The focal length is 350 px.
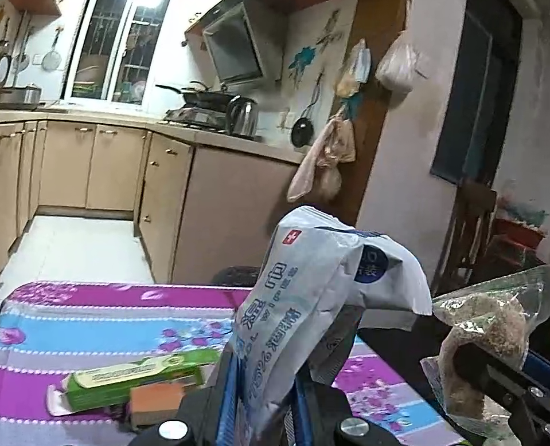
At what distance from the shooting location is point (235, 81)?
2242mm

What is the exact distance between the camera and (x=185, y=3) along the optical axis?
8.872ft

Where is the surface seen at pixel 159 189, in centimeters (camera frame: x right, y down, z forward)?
(-59.2, -18.4, 175.5)

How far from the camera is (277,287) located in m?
0.116

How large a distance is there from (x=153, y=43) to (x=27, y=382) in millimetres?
3228

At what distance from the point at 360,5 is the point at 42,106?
7.939 ft

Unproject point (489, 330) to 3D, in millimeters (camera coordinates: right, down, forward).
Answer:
(107, 49, 145)

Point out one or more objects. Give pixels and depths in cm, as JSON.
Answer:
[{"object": "striped floral cloth", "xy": [78, 324], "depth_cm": 42.2}, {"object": "bag", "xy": [486, 335], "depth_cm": 14.5}, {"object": "green box", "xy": [141, 378], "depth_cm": 29.4}, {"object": "orange sponge block", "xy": [156, 404], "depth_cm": 27.3}]

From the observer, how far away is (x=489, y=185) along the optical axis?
1.941m

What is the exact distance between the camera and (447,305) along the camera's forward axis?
0.165 meters

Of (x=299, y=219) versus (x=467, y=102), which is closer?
(x=299, y=219)

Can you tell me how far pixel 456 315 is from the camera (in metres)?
0.159

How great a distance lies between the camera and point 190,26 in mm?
2528

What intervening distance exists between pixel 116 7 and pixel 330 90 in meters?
2.373

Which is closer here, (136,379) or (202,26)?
(136,379)

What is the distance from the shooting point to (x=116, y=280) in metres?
1.669

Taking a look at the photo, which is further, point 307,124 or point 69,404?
point 307,124

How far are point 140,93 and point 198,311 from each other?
9.621 ft
